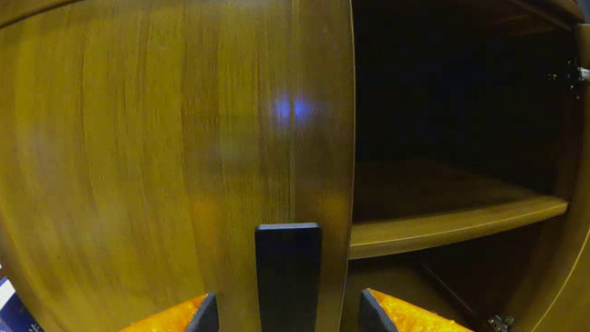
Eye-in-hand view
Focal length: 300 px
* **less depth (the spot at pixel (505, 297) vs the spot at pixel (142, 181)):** spot at pixel (142, 181)
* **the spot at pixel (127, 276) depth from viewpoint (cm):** 15.2
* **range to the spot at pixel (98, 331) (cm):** 16.0
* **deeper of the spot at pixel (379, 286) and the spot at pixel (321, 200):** spot at pixel (379, 286)
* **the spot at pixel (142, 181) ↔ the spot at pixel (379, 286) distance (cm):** 46.6
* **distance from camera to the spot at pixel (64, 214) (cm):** 13.3
